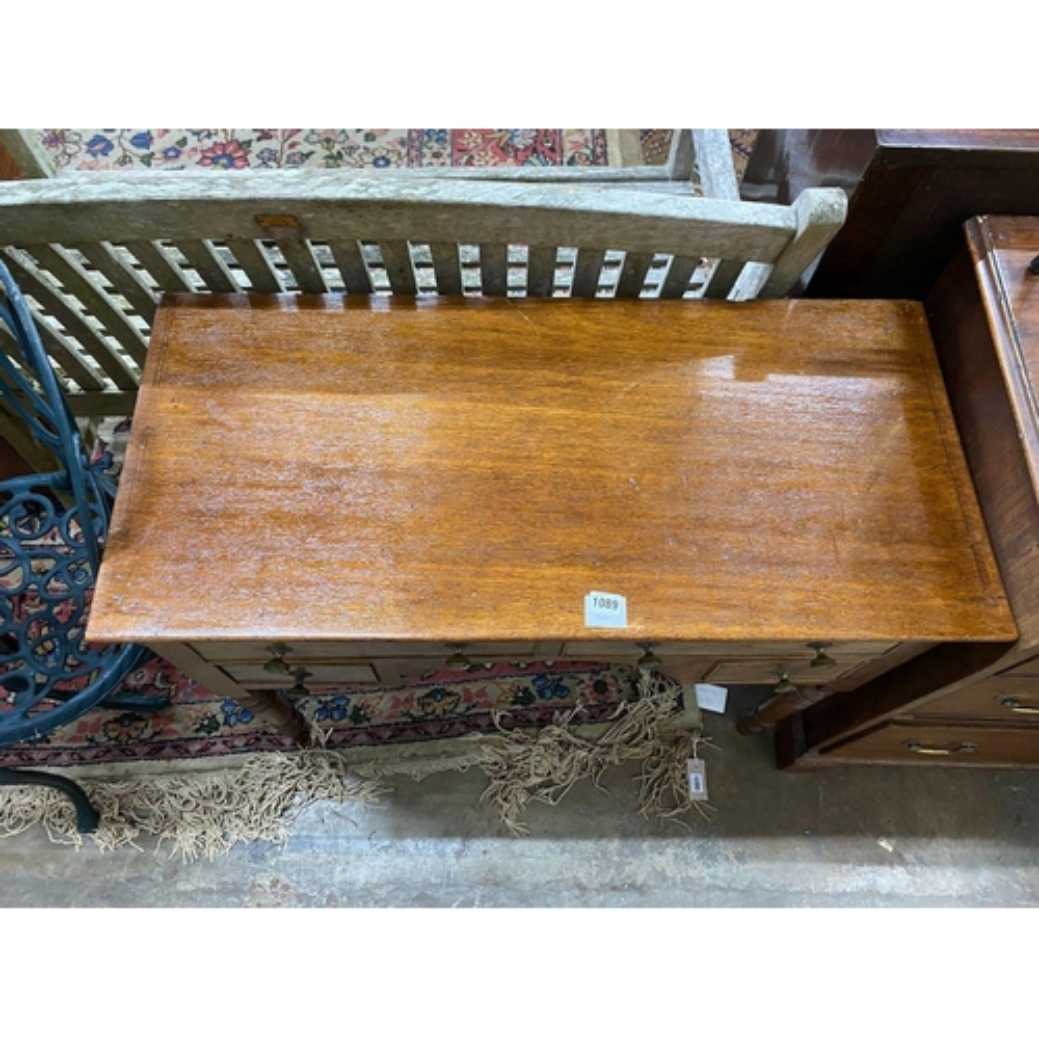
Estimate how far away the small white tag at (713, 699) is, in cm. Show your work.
Endpoints: (695, 698), (727, 698)
True size ~ 6.9 cm
Size in the image = 727 - 695 = 32 px
Focal length ~ 750 px
Depth = focal length * true size / size in the image = 750 * 6.9 / 32 = 161.7 cm
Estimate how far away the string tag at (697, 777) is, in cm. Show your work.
Endpoints: (694, 757), (699, 801)
True size ~ 9.0 cm
Size in the image = sqrt((699 - 694)**2 + (801 - 757)**2) = 44 px
Depth = focal length * true size / size in the image = 750 * 9.0 / 44 = 153.4 cm
